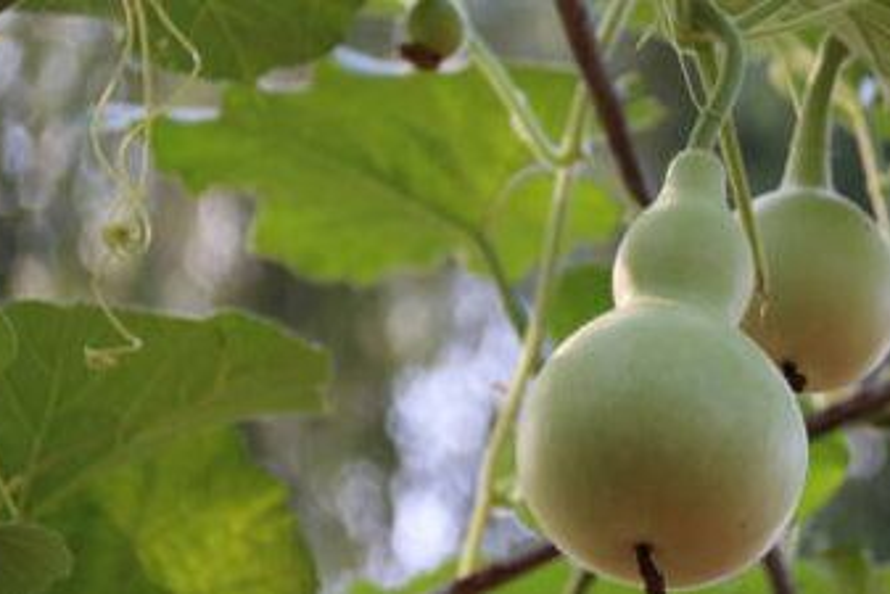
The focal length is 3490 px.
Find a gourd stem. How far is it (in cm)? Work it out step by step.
Pixel: (521, 368)
Edge pixels: (463, 574), (574, 167)
Span in pixels = sqrt((574 - 463)^2 + (574 - 167)^2) = 422 px
True span: about 12.5 cm
Distance = focal length * true span / span in pixels = 3490 * 12.5 / 422 = 103.4 cm
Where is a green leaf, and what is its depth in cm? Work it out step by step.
Pixel: (381, 170)
Edge pixels: (159, 159), (614, 207)
Span in pixels = sqrt((614 - 159)^2 + (207 - 159)^2) = 458 px
True span: about 16.0 cm
Distance = focal length * true span / span in pixels = 3490 * 16.0 / 458 = 121.9 cm
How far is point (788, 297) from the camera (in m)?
0.847
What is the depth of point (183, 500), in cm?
104.8
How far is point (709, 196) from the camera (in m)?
0.792
